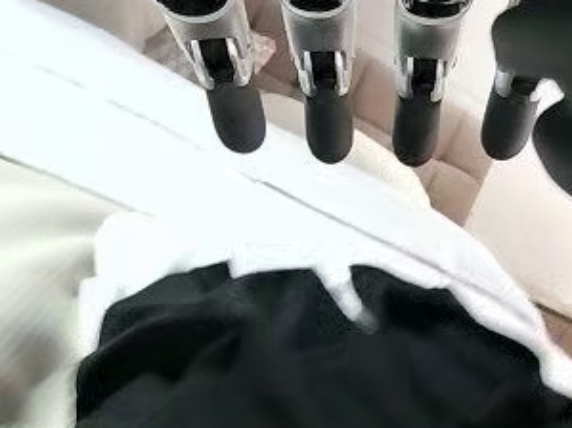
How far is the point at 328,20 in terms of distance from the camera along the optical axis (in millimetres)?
159

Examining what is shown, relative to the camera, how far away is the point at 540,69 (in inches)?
2.56

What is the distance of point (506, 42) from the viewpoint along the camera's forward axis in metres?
0.068

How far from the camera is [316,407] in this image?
22.6cm

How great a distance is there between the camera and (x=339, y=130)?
191 mm
